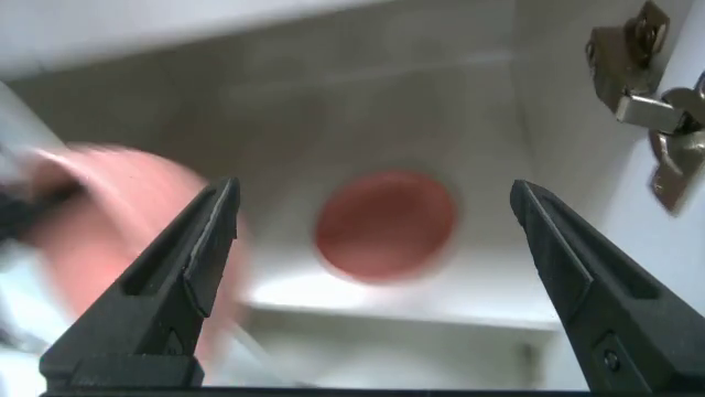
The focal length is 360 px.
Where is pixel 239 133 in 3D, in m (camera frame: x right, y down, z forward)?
(-0.218, -0.125, 0.696)

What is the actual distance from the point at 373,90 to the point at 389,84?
31 millimetres

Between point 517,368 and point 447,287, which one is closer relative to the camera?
point 447,287

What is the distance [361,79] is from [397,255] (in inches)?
16.52

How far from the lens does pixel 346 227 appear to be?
0.448 meters

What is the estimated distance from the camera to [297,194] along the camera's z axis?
20.93 inches

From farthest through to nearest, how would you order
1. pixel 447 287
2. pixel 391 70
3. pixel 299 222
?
pixel 391 70, pixel 299 222, pixel 447 287

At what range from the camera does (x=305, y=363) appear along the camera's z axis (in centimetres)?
62.8

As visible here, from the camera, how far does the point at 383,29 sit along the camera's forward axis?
620 millimetres

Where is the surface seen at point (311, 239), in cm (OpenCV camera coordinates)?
(-5.2, 5.2, 45.8)

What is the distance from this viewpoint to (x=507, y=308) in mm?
327

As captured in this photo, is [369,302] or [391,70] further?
[391,70]

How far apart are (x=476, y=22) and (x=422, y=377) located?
57.2cm

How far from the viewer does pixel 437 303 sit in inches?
13.63

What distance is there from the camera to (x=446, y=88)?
24.54 inches

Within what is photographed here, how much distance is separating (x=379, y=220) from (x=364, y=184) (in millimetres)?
69

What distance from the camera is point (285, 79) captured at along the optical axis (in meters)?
0.728

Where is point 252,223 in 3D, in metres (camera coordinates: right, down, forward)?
(-0.141, 0.035, 0.512)

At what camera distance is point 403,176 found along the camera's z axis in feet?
1.593

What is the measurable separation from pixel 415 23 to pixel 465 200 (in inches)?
13.50

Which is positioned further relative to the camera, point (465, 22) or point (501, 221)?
point (465, 22)

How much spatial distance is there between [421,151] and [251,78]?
1.359 ft

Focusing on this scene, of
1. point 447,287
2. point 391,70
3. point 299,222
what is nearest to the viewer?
point 447,287
